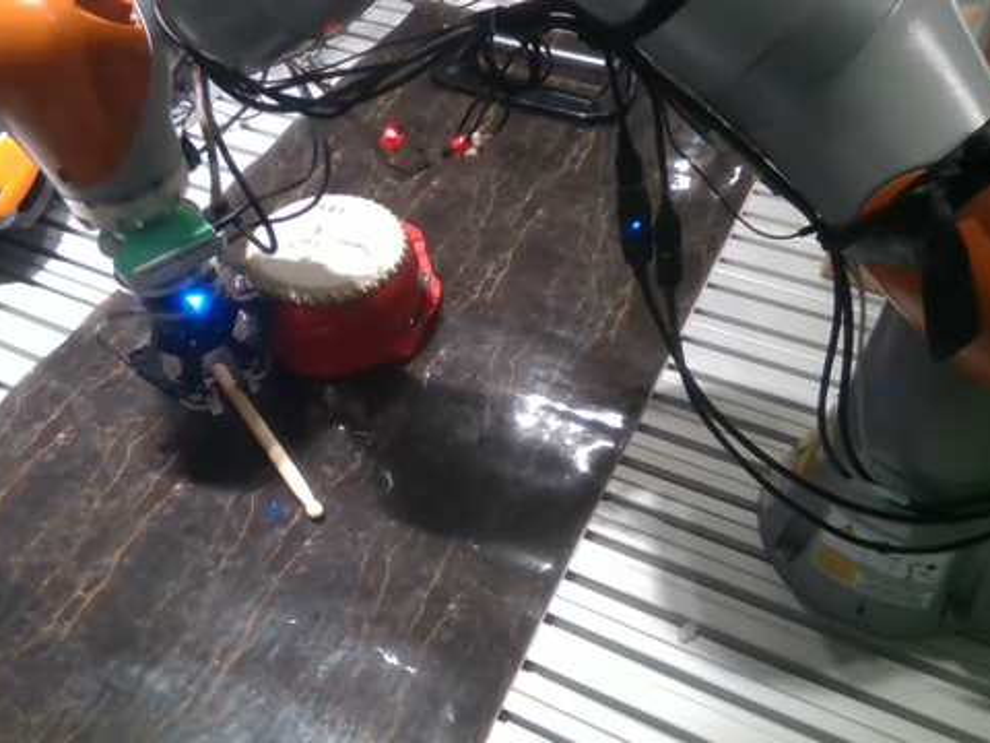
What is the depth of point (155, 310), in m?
0.834
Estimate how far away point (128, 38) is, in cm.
67.4
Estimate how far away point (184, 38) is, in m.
0.587
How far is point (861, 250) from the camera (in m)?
0.522
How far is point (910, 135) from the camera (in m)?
0.484
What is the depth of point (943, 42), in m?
0.481
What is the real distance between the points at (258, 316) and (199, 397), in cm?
10.2
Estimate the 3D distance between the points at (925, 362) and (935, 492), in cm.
16.7
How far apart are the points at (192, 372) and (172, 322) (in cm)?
7.3
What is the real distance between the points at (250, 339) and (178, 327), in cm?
10.5
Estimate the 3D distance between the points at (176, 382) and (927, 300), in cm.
67.0
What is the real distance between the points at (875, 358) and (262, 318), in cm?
55.0
